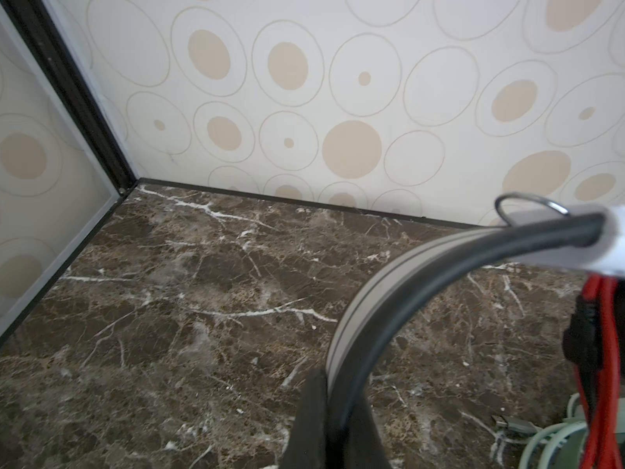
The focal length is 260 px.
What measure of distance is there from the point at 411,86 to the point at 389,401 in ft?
1.29

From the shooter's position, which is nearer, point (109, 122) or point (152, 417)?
point (152, 417)

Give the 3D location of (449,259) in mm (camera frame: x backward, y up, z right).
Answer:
(-65, -6, 35)

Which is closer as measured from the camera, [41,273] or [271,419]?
[271,419]

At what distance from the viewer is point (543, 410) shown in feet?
0.99

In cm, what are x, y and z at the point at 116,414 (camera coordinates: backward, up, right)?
(-29.3, -17.8, -20.6)

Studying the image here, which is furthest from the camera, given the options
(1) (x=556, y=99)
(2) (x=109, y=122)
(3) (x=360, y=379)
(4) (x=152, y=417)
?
(2) (x=109, y=122)

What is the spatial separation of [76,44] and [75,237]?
0.28 m

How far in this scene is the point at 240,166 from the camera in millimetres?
508

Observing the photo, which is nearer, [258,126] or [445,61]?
[445,61]

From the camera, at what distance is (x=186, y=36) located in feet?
1.21

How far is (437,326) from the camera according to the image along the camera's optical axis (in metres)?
0.36

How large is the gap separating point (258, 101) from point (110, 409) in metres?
0.41

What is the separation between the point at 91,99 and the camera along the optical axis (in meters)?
0.44

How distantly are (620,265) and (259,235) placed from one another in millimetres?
425

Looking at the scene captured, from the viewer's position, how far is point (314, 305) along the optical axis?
377 millimetres

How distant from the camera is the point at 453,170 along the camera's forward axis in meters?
0.46

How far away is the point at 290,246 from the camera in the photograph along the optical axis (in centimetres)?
44.0

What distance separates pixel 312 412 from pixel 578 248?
83 mm

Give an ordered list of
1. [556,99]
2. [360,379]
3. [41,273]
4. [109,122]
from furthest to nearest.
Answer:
[109,122]
[41,273]
[556,99]
[360,379]

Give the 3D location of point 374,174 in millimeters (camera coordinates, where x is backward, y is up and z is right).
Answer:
(-484, 104, 118)

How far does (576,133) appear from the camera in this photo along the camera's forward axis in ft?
1.25

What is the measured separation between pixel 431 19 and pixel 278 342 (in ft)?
1.40
